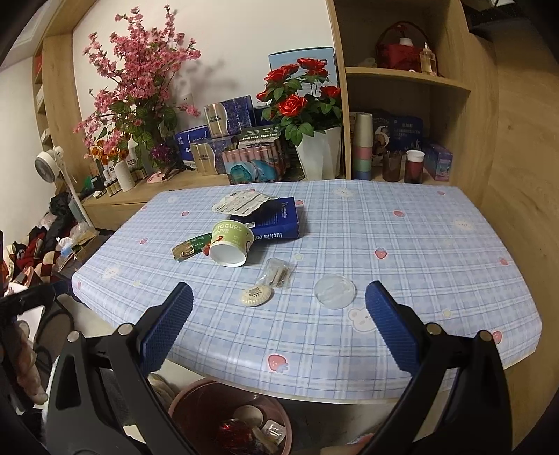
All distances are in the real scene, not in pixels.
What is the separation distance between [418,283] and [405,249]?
0.295ft

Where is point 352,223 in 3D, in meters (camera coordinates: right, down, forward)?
(0.166, -0.003, 0.475)

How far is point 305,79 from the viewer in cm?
60.5

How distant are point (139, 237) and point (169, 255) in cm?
19.1

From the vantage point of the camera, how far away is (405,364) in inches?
2.41

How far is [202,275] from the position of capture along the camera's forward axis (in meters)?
0.405

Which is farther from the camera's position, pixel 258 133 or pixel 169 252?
pixel 258 133

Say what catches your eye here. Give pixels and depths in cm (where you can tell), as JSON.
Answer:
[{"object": "round clear plastic lid", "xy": [334, 291]}, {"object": "pale green paper yogurt cup", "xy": [231, 243], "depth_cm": 37.1}, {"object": "tabletop", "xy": [402, 252], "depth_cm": 37.5}]

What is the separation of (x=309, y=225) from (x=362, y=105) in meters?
0.644

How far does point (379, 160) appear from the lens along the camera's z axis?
77.4cm

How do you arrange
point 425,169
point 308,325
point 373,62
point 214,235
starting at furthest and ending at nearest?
point 425,169 > point 373,62 > point 214,235 > point 308,325

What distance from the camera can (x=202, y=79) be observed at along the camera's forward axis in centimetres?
88.9

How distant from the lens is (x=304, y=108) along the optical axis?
0.546m

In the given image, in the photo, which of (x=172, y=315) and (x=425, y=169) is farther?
(x=425, y=169)

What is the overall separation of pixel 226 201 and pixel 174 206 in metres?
0.284

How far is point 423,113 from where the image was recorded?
691 mm

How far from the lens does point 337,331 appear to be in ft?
0.905

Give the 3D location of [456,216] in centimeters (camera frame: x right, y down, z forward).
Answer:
(46.6, -2.2, 42.8)
